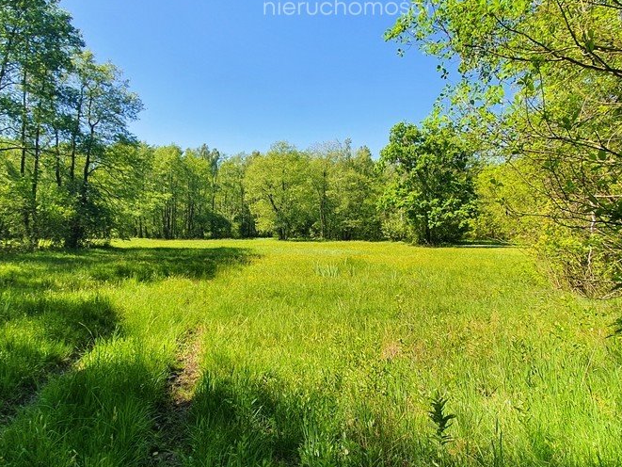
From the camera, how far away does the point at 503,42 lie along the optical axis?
130 inches

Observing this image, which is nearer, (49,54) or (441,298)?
(441,298)

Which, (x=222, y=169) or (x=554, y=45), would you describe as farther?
(x=222, y=169)

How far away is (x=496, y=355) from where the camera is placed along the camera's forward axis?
4.21m

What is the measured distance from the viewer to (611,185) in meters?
3.22

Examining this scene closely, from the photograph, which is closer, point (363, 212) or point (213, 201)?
point (363, 212)

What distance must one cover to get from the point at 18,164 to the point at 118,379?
86.9 ft

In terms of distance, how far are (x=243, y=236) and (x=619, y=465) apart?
63.4 metres

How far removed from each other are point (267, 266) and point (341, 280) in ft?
13.3

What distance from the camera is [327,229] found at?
56.6 metres

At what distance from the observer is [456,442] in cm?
248

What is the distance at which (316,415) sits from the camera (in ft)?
9.04

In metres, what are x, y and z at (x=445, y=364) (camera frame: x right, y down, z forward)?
(1.58, 1.58, 3.97)

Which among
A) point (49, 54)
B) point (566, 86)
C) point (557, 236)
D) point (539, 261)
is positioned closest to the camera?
point (566, 86)

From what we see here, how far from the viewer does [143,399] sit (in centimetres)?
304

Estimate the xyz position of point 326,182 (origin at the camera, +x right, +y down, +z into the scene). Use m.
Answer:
(2.11, -8.04, 54.74)

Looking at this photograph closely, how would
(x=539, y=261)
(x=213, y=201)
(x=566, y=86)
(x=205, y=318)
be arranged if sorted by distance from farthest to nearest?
(x=213, y=201), (x=539, y=261), (x=205, y=318), (x=566, y=86)

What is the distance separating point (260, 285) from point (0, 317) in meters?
5.30

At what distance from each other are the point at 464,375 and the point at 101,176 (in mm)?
27709

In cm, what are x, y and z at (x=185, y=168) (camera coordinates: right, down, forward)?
(-2063, -1036, 5354)

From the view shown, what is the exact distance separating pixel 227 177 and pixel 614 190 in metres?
65.8

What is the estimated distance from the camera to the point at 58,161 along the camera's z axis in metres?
21.2

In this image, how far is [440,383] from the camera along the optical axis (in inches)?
137
